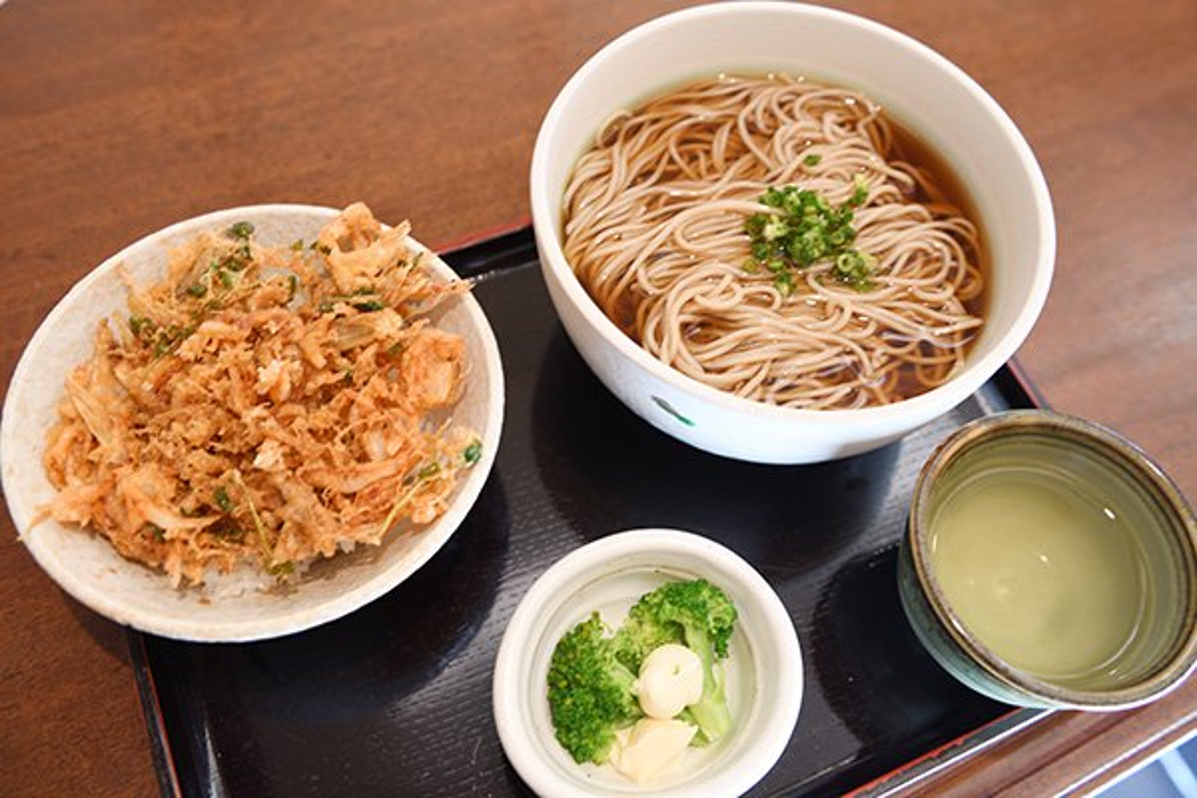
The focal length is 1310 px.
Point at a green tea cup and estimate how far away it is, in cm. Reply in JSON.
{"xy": [1050, 563], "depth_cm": 38.0}
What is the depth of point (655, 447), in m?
0.416
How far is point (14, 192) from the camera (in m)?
0.471
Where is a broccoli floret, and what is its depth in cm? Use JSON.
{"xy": [693, 631], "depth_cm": 36.0}
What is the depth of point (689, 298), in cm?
41.2
